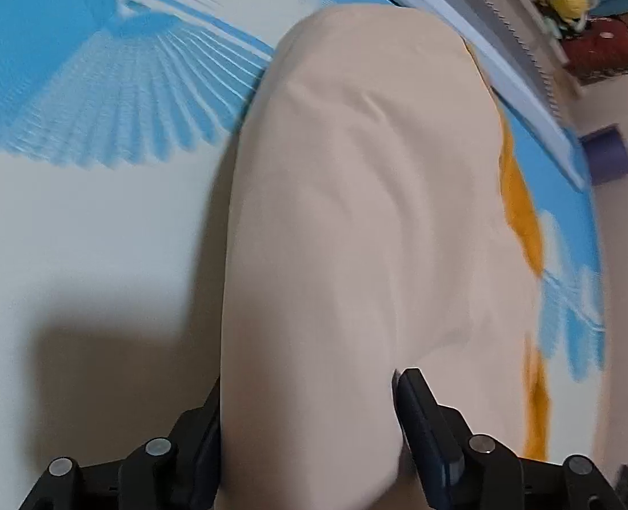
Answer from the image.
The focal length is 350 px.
### The surface at (479, 465) from the surface at (552, 268), distance?
0.602 meters

### How far back from the lens is the surface at (479, 465)?
0.063 meters

### Roughly how far is the surface at (359, 485) from the surface at (133, 101) in the actual scene?
0.211 meters

### Would you say the surface at (133, 101) or the surface at (359, 485) is farther from the camera?
The surface at (133, 101)

### Can you tell me whether the surface at (520, 156) or the surface at (163, 51) is closer to the camera?
The surface at (163, 51)

### What's the distance from my viewpoint to the surface at (219, 438)?
0.084 meters

